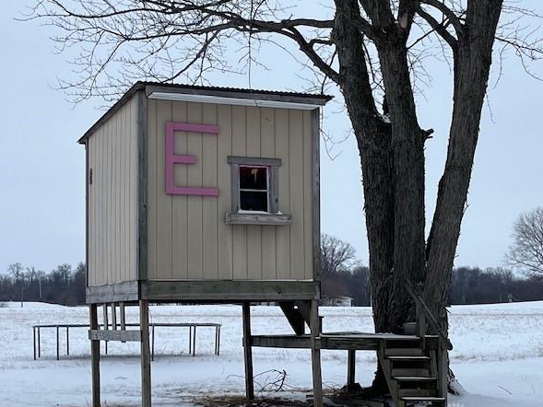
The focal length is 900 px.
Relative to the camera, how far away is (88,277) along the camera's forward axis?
14750 mm

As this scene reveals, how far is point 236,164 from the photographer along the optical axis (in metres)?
12.6

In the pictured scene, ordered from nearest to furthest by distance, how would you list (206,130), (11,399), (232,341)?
1. (206,130)
2. (11,399)
3. (232,341)

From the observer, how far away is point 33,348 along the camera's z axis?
25934 millimetres

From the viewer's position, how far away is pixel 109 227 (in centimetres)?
1356

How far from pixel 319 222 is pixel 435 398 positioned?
9.61 ft

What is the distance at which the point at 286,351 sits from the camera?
2704 cm

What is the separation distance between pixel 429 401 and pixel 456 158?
3.73 metres

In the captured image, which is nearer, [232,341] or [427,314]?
[427,314]

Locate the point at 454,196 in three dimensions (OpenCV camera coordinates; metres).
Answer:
(2.75, -0.10, 13.54)

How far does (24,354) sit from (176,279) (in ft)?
48.1

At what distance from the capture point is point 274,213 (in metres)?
12.7

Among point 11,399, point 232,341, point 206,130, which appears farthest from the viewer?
point 232,341

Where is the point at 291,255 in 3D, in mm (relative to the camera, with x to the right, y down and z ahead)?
(288, 739, 12812)

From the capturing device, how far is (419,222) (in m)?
13.9

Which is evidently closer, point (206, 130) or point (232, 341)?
point (206, 130)

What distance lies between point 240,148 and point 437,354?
13.1 ft

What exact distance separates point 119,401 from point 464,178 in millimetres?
6687

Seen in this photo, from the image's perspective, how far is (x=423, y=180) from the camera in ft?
46.6

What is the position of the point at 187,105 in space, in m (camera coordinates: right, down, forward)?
(-1.16, -1.36, 12.46)

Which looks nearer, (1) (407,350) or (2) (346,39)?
(1) (407,350)

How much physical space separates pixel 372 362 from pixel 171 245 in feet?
37.9

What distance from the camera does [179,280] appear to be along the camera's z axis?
12.2 m
